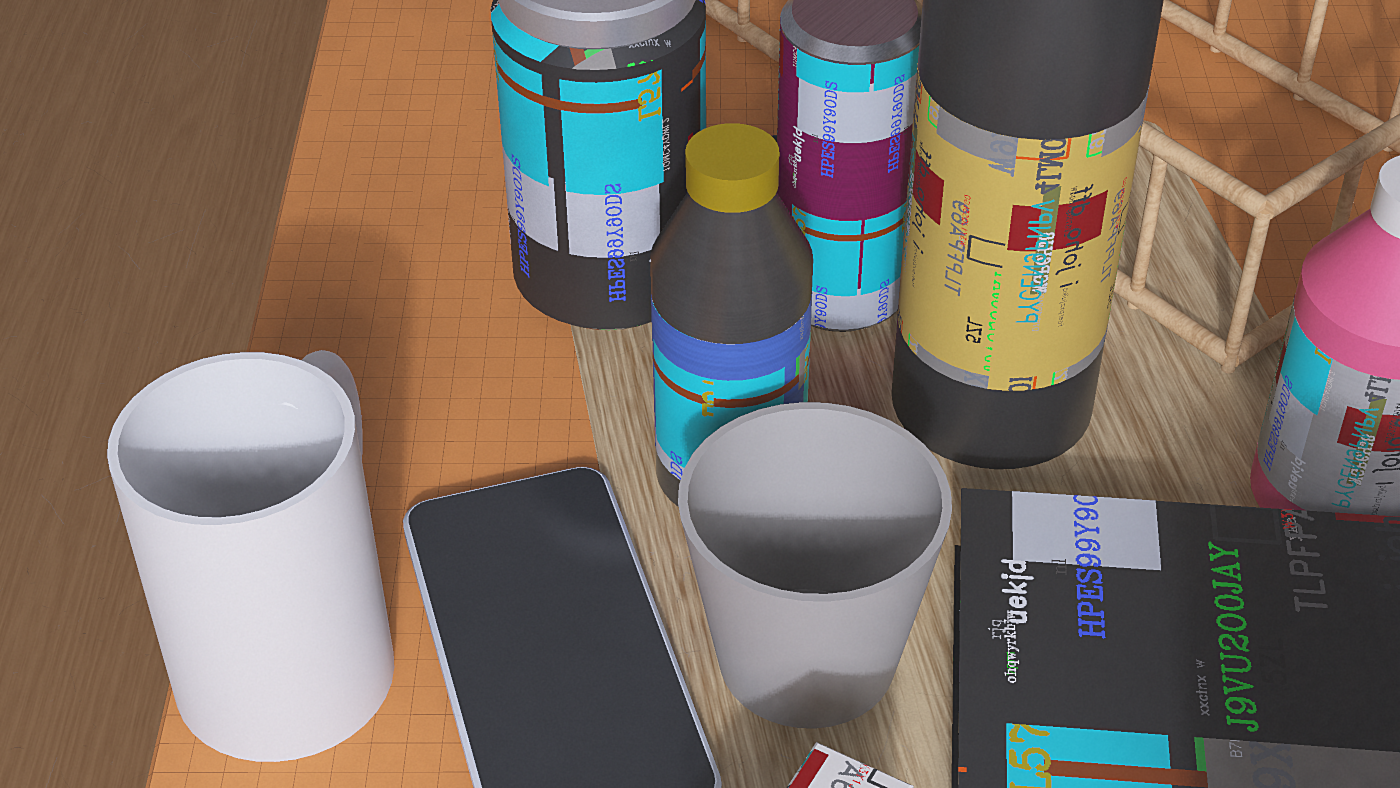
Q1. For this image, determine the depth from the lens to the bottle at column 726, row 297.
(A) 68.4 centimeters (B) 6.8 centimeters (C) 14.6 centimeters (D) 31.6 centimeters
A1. A

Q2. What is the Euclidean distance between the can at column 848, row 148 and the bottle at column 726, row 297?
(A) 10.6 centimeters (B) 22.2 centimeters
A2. A

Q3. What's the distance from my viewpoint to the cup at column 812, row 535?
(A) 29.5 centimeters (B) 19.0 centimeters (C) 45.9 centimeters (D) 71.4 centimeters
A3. D

